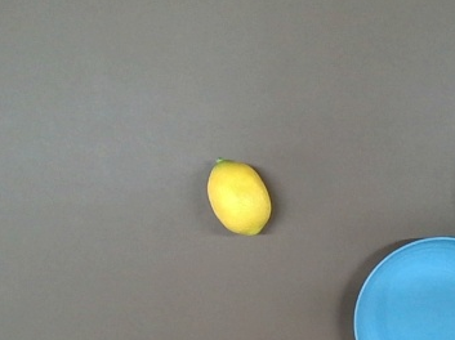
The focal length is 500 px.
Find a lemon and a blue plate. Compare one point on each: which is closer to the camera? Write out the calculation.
Lemon: at (239, 195), depth ≈ 53.4 cm
Blue plate: at (438, 311), depth ≈ 60.0 cm
Compare the depths: 53.4 < 60.0
Closer to the camera: lemon
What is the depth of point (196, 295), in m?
0.610
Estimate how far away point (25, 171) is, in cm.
59.3
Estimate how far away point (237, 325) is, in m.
0.614
